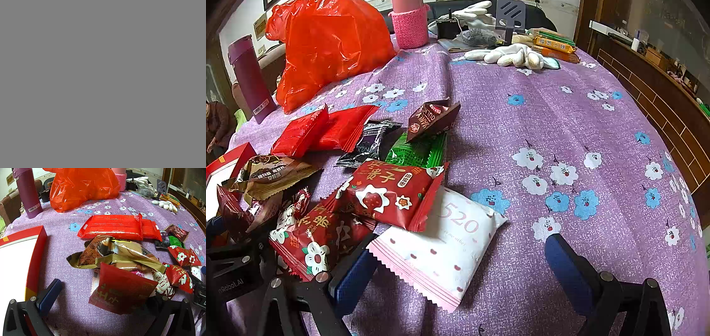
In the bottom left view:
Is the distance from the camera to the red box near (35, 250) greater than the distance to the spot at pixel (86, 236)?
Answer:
no
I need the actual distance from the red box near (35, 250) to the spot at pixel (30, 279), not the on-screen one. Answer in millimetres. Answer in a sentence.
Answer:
I get 46 mm.
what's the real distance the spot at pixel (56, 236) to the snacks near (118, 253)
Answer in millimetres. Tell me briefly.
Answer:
Around 130 mm, point to point.
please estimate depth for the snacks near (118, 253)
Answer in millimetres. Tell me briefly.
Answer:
About 94 mm.
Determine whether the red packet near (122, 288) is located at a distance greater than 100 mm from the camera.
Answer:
no
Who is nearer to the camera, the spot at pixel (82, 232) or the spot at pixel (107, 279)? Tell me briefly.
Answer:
the spot at pixel (107, 279)
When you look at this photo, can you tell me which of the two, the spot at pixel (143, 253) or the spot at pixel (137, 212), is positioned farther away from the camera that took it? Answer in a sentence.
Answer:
It would be the spot at pixel (137, 212).
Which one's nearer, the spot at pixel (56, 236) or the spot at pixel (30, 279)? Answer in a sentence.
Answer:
The spot at pixel (30, 279) is closer to the camera.
